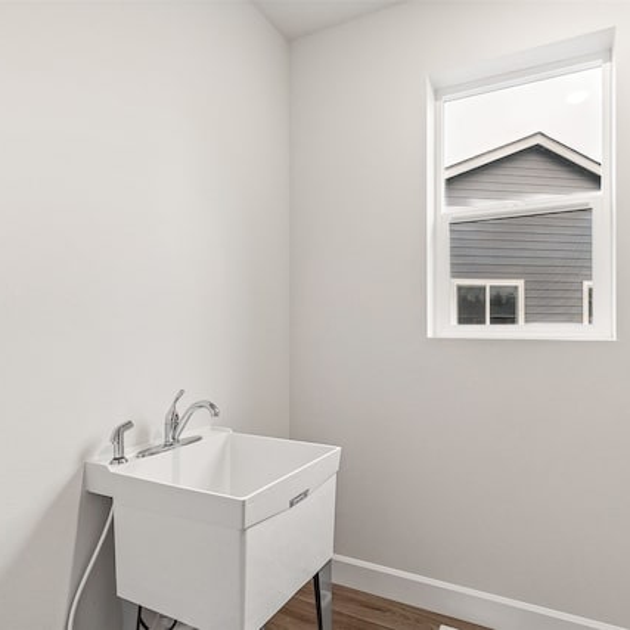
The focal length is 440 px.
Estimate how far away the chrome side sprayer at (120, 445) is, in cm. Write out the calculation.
Endpoints: (125, 421), (117, 464)
Actual size: about 12.6 cm
Size in the image = sqrt((125 - 117)^2 + (464 - 421)^2) = 44 px
Depth = focal length * actual size / size in the image = 440 * 12.6 / 44 = 126.0 cm
